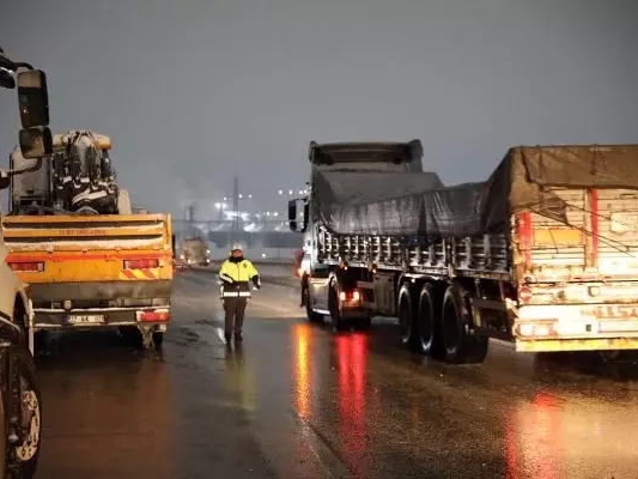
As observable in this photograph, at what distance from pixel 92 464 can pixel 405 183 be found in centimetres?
1323

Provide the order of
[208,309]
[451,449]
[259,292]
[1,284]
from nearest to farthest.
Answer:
[1,284]
[451,449]
[208,309]
[259,292]

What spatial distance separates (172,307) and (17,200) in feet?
32.5

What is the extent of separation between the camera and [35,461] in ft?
19.5

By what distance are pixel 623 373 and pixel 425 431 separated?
4.60 metres

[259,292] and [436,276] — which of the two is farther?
[259,292]

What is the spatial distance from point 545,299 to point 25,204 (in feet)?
30.5

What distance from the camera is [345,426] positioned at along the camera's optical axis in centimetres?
826

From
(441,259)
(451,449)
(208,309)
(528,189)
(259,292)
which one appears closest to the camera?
(451,449)

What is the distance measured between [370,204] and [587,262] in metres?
6.05

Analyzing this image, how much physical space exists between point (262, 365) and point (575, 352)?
4.54m

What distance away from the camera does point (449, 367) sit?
1234 cm

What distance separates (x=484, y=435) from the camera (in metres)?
7.89

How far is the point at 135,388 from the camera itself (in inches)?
424

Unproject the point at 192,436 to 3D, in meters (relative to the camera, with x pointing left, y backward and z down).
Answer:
(1.11, -7.99, 1.73)

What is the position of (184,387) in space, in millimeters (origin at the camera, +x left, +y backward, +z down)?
(1587, -10798, 1750)

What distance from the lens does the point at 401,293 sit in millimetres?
14631

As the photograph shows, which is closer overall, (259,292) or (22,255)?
(22,255)

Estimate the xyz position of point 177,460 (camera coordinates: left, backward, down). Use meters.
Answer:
(1.10, -7.09, 1.72)

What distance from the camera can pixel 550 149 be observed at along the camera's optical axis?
34.2ft

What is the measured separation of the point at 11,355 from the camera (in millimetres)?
5329

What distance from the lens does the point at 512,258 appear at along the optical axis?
10.2 m

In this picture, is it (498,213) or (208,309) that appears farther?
(208,309)
